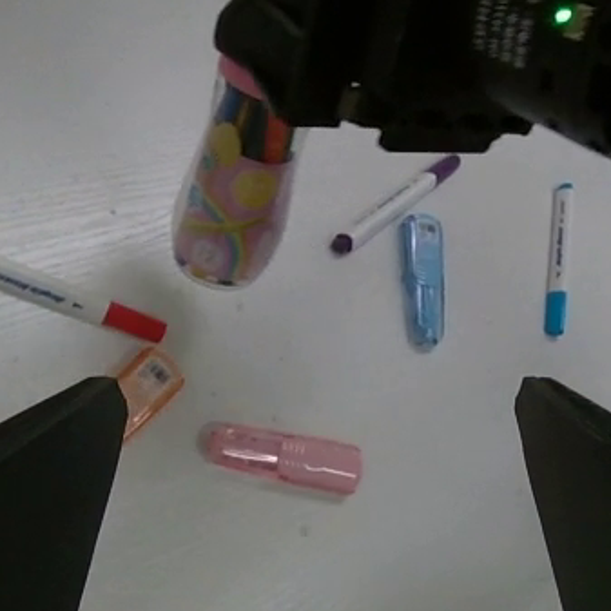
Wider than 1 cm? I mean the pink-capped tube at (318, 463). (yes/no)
yes
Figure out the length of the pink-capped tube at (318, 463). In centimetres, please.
roughly 8.6 cm
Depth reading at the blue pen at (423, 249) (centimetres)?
roughly 44.8 cm
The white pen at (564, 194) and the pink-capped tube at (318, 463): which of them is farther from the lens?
the white pen
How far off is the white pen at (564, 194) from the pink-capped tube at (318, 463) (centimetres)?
roughly 29.6 cm
